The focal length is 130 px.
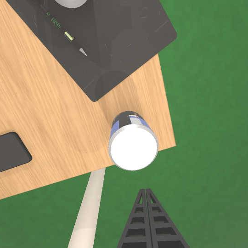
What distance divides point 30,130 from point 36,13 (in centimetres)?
20.9

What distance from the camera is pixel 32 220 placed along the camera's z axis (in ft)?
3.85

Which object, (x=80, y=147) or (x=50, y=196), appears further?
(x=50, y=196)

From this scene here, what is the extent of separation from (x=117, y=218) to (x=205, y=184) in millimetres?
844

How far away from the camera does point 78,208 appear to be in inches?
45.62

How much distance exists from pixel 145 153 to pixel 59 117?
0.20 m

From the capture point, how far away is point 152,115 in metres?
0.29

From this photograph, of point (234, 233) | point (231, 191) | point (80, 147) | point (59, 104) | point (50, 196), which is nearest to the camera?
point (59, 104)

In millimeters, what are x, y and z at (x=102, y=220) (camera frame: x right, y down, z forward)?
(-179, 848, 1206)

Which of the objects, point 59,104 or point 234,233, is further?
point 234,233

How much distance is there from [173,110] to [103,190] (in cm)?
85.5

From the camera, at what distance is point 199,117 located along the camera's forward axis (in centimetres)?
97.8

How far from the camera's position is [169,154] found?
3.463 ft

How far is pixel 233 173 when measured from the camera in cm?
113.2

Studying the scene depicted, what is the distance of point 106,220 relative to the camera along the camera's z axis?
1211 mm

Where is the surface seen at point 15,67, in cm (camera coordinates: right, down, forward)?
(-19.3, -10.2, 25.9)

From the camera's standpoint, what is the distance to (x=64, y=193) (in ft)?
3.65
